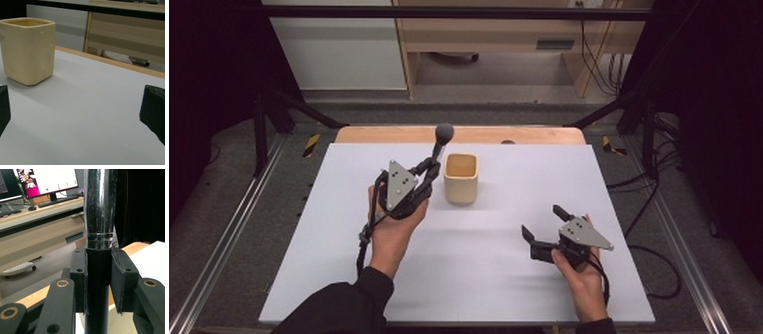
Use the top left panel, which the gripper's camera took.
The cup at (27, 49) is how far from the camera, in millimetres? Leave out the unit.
238
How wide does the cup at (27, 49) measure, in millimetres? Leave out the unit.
96
